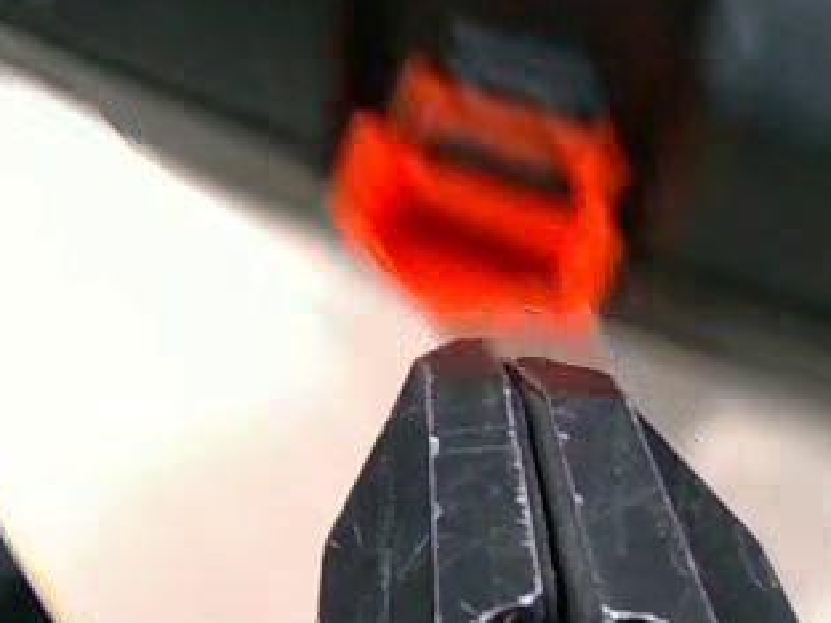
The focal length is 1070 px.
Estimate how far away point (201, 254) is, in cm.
15.1
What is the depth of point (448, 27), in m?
0.11
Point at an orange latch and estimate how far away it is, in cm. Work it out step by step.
Position in the image: (478, 195)
Endpoints: (340, 159), (620, 252)
Apparent size = √((620 − 340)² + (252 − 159)²) = 295 px
True size ≈ 3.2 cm
Depth = focal length × true size ÷ apparent size = 1070 × 3.2 ÷ 295 = 11.6 cm
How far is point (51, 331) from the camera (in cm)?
14.8
